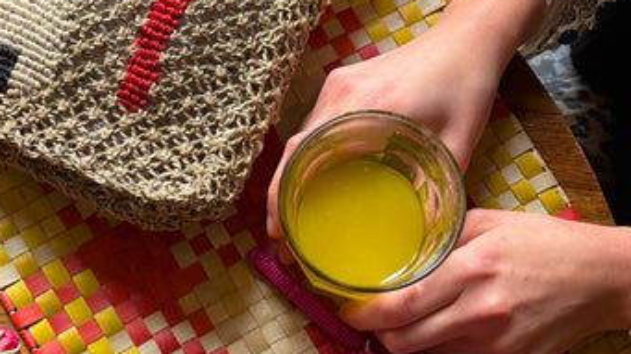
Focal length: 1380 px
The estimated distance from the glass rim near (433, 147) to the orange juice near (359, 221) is 4.7 cm.
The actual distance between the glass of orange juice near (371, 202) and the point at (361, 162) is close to 2.0 cm.
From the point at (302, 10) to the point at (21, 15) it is 13.2 cm.
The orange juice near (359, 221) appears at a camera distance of 62.7 cm.
